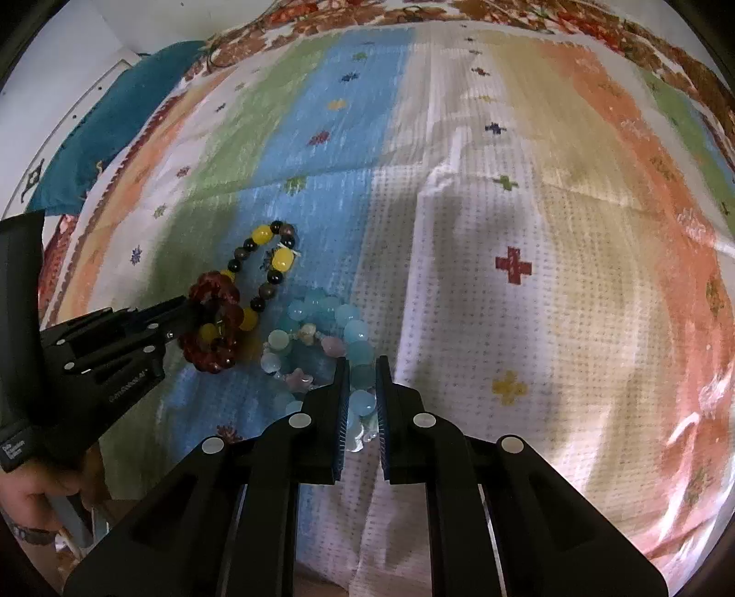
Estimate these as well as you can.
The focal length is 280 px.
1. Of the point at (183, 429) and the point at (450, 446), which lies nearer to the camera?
the point at (450, 446)
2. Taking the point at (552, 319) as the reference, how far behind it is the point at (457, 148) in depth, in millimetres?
49 mm
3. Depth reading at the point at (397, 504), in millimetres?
104 mm
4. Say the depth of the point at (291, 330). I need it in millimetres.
141 mm
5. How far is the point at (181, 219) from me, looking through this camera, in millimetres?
218 mm
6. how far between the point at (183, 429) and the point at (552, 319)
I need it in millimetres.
223 mm
